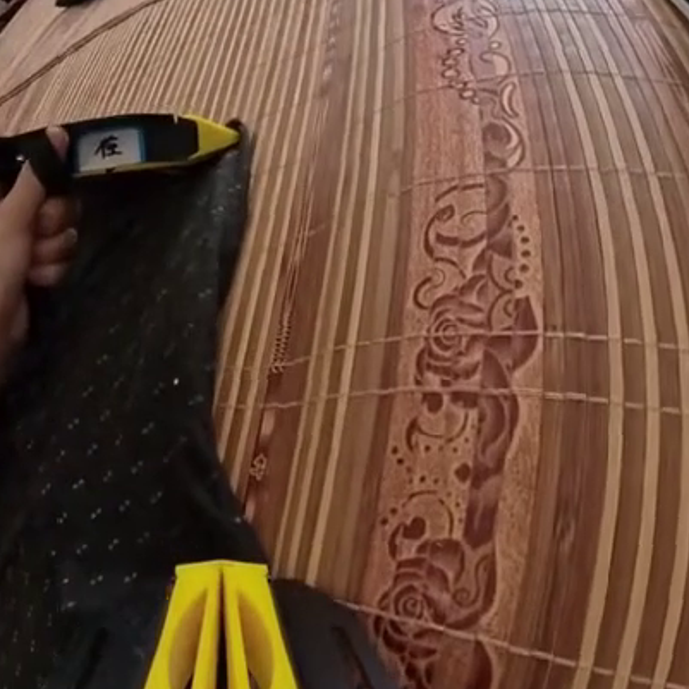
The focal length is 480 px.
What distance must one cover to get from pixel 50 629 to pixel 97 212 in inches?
12.39

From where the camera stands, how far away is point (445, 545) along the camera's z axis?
0.529 ft

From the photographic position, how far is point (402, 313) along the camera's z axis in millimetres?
213

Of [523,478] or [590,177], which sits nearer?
[523,478]

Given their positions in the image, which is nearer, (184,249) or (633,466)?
(633,466)

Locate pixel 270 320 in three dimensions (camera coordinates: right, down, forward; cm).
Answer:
(-3.9, -1.4, 26.1)

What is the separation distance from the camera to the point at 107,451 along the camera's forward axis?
0.26 m

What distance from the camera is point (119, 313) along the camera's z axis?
301 mm

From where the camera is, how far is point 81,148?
28.0 centimetres

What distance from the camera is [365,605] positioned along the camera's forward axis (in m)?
0.16

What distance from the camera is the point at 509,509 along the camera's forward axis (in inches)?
6.20

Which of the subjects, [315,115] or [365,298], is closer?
[365,298]

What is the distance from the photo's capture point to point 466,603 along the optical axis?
14.8 centimetres

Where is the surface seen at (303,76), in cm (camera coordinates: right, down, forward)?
(-2.0, -20.3, 34.9)

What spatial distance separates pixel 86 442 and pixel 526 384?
245 mm

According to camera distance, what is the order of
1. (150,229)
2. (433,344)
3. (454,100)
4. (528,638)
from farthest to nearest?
(150,229), (454,100), (433,344), (528,638)

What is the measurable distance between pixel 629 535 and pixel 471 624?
61 millimetres

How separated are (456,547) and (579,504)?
1.79 inches

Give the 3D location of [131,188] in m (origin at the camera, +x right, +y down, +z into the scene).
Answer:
(-0.155, -0.130, 0.352)

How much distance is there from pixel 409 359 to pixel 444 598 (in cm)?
9.3

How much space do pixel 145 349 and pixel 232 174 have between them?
13.2 centimetres

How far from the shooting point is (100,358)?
0.29 meters

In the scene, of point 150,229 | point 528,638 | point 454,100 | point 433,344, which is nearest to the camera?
point 528,638
